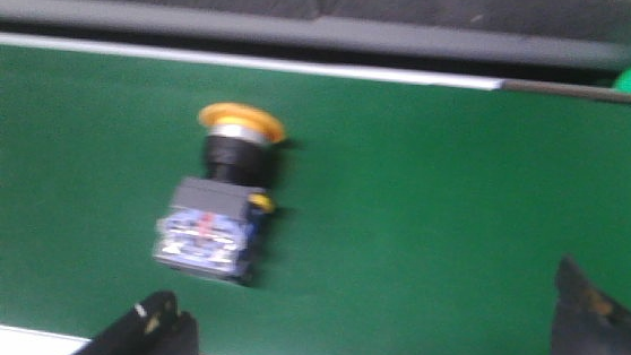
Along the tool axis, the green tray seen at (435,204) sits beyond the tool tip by 14 centimeters.
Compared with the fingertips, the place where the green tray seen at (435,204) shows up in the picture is higher.
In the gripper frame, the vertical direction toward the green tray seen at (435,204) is down.
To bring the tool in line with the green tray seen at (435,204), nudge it right.
